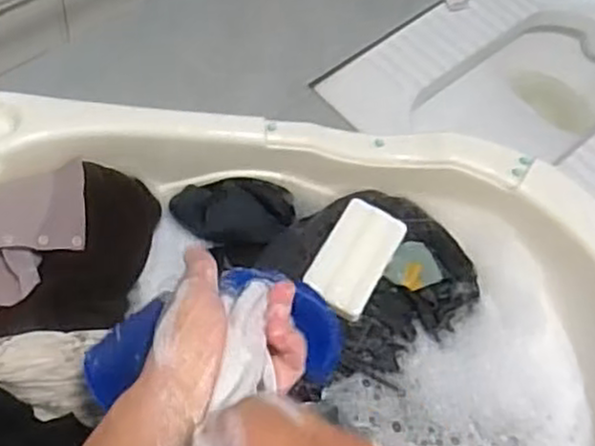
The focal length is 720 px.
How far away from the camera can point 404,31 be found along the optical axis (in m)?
1.20

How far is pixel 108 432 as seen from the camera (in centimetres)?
35.2

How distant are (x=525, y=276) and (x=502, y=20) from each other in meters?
0.58

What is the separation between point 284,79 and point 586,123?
1.980 ft

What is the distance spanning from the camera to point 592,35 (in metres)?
1.29

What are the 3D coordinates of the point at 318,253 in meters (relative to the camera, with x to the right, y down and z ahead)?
(0.019, 0.031, 0.800)

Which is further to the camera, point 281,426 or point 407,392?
point 407,392

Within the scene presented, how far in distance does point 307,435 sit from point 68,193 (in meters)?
0.51

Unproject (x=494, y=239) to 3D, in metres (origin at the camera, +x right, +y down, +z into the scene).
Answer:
(0.214, 0.015, 0.848)

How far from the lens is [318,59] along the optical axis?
1.14m

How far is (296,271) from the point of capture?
0.80 m

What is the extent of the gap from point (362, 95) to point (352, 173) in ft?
0.95

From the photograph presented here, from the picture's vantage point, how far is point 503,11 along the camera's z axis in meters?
1.25

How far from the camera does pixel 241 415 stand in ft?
1.03

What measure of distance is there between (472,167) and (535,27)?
626 mm

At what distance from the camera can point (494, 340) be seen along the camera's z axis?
0.80 meters

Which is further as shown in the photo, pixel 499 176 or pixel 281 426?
pixel 499 176

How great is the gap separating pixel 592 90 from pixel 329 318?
3.074ft

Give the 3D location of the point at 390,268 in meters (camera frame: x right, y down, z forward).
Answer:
(0.095, 0.046, 0.799)

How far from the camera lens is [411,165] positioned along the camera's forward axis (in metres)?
0.81
